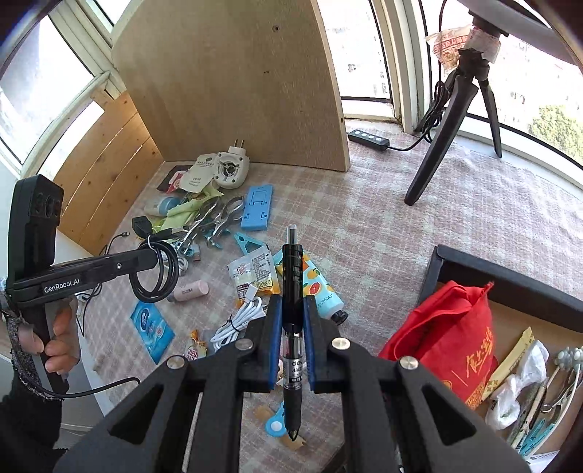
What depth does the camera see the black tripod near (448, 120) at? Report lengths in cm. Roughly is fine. 15 cm.
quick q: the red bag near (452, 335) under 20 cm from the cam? yes
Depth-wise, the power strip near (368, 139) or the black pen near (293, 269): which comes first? The black pen is in front.
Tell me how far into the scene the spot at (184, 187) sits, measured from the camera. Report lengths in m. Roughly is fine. It's about 0.35 m away.
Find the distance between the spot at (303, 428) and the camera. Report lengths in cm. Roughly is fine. Close to 16 cm.
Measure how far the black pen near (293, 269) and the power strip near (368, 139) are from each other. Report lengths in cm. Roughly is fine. It's about 26 cm.
